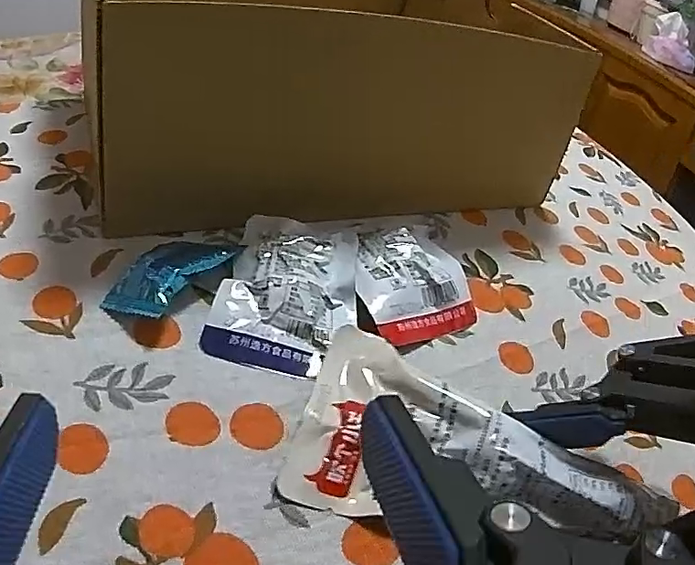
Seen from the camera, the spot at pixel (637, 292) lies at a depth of 34.7cm.
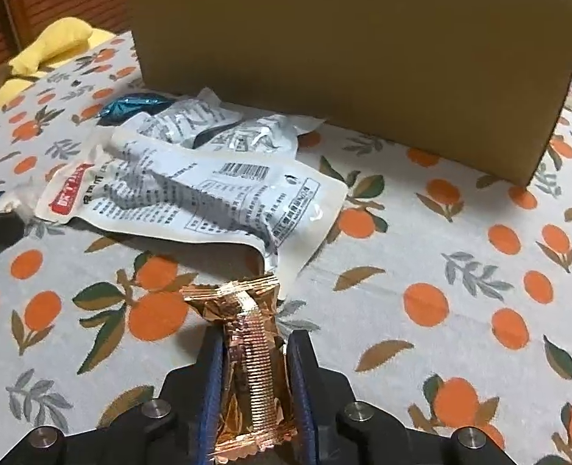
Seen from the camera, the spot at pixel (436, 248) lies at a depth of 17.0cm.
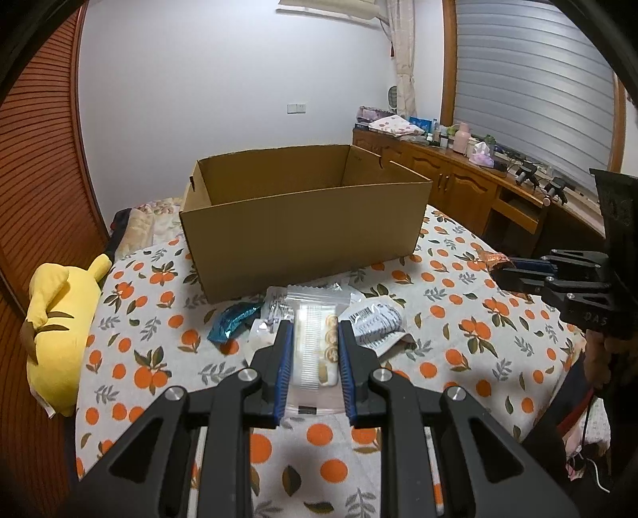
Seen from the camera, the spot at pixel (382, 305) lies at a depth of 25.5cm.
